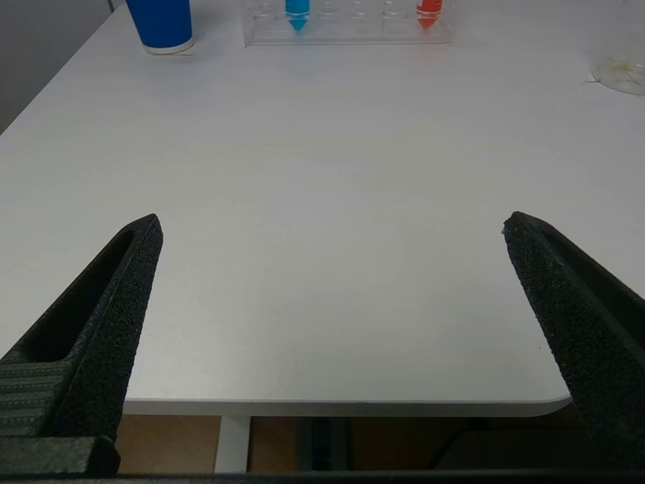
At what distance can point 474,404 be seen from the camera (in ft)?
0.75

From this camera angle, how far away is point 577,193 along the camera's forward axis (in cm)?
34.8

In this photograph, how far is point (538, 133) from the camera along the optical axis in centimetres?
39.9

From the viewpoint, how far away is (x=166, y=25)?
48.4 cm

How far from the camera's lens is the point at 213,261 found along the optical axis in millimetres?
298

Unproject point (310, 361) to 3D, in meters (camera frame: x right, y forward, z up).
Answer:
(-0.007, 0.250, -0.069)

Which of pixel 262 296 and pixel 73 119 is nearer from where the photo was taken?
pixel 262 296

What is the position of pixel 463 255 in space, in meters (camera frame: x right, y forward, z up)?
(0.097, 0.304, -0.009)

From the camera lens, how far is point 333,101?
0.43m

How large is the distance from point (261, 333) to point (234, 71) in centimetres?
32.0

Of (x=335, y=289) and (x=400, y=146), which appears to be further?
(x=400, y=146)

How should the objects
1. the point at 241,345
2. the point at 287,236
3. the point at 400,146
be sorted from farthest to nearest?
the point at 400,146, the point at 287,236, the point at 241,345

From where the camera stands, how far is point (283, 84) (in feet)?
1.47

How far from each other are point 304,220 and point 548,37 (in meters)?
0.39

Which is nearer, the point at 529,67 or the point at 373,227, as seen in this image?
the point at 373,227

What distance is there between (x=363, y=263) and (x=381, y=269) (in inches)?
0.51

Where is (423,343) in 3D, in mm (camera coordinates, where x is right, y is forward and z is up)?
(59, 258, -60)

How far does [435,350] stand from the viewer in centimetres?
25.6

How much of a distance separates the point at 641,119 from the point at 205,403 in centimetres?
44.9

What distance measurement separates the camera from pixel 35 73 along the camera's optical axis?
29.70 inches

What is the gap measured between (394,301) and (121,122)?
31.4 cm

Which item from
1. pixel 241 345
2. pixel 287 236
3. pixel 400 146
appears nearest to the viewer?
pixel 241 345

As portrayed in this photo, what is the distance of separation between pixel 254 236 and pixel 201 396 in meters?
0.12
